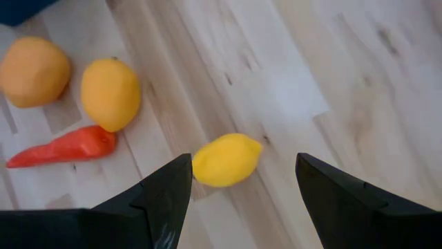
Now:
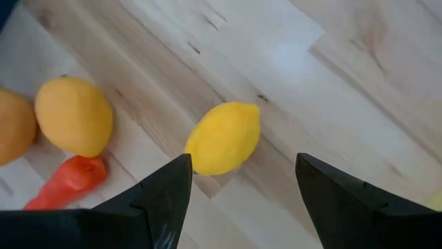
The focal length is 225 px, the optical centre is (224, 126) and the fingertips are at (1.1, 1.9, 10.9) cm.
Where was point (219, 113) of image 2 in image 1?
[230, 139]
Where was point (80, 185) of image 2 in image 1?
[91, 151]
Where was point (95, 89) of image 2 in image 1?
[134, 78]
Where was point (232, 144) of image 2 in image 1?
[234, 168]
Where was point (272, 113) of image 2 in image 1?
[269, 153]
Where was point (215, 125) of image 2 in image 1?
[225, 148]
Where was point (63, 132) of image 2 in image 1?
[98, 105]
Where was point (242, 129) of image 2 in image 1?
[243, 159]
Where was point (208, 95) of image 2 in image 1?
[224, 119]
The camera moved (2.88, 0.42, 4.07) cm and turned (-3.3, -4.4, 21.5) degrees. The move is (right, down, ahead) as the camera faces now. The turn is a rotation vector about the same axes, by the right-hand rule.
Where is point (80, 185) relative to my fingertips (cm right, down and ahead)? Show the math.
Same point in image 1: (91, 151)
Lens distortion: small
Corrected for the turn = (91, 151) rotated by (3.3, 4.4, -21.5) degrees = (129, 179)
Disparity in x = 129 - 80 = 49 px
Pixels from centre = 129 - 224 = -95 px
Depth = (focal length * move right - pixels from centre * move ahead) / disparity = (225 * 2.88 - (-95) * 4.07) / 49 = (648 - (-386.65)) / 49 = 1034.65 / 49 = 21.1 cm
Right of the camera = (x - centre x) * depth / focal length = (80 - 224) * 21.1 / 225 = -13.5 cm
Down from the camera = (y - centre y) * depth / focal length = (185 - 126) * 21.1 / 225 = 5.5 cm
Offset = (right, down, depth) - fingertips = (-13.5, 5.5, 21.1) - (1.1, 1.9, 10.9) = (-14.6, 3.6, 10.2) cm
Is that point where the fingertips would close? no
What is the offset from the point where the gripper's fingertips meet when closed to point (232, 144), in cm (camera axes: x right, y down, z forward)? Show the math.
Same point in image 1: (234, 168)
Lens distortion: small
Corrected for the turn = (234, 168) rotated by (3.3, 4.4, -21.5) degrees = (263, 146)
Disparity in x = 263 - 232 = 31 px
Pixels from centre = 263 - 224 = 39 px
Depth = (focal length * move right - pixels from centre * move ahead) / disparity = (225 * 2.88 - 39 * 4.07) / 31 = (648 - 158.73) / 31 = 489.27 / 31 = 15.8 cm
Right of the camera = (x - centre x) * depth / focal length = (232 - 224) * 15.8 / 225 = 0.6 cm
Down from the camera = (y - centre y) * depth / focal length = (144 - 126) * 15.8 / 225 = 1.3 cm
Offset = (right, down, depth) - fingertips = (0.6, 1.3, 15.8) - (1.1, 1.9, 10.9) = (-0.5, -0.6, 4.9) cm
Is that point where the fingertips would close? no
